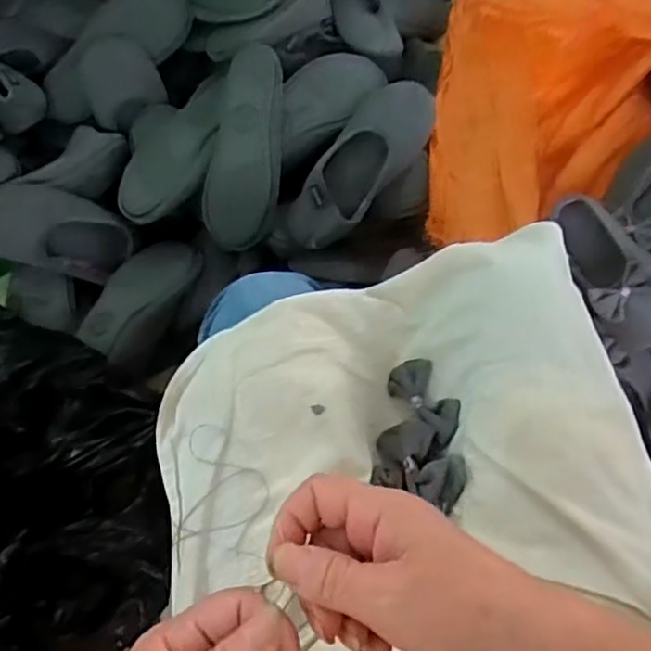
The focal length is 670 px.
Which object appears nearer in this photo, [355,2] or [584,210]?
[584,210]

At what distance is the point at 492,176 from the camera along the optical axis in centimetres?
88.9

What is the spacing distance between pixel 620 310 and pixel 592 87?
0.485 m

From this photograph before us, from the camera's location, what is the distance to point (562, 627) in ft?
0.890

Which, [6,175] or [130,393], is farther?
[6,175]

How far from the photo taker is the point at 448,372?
53.2 centimetres

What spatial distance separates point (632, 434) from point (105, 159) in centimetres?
71.7

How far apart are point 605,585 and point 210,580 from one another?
0.256m

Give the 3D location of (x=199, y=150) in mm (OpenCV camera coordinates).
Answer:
(-162, -225, 863)

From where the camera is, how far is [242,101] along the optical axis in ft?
2.751

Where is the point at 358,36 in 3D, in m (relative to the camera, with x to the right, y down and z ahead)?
(0.050, -0.440, 1.020)

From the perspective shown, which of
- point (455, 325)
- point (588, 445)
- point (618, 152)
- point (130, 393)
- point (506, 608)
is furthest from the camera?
point (618, 152)

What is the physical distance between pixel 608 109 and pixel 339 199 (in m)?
0.527

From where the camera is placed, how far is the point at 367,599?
28.1 centimetres

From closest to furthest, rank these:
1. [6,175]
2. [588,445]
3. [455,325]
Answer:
[588,445]
[455,325]
[6,175]

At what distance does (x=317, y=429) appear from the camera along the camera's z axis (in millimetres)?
476

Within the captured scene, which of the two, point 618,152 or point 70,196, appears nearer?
point 70,196

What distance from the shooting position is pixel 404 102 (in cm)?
86.0

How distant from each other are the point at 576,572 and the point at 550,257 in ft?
0.818

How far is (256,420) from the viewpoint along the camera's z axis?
19.05 inches

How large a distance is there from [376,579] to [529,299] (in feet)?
0.961

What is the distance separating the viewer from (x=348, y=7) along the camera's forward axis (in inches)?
40.31

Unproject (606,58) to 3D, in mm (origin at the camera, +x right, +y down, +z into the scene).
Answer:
(466, -443, 1113)
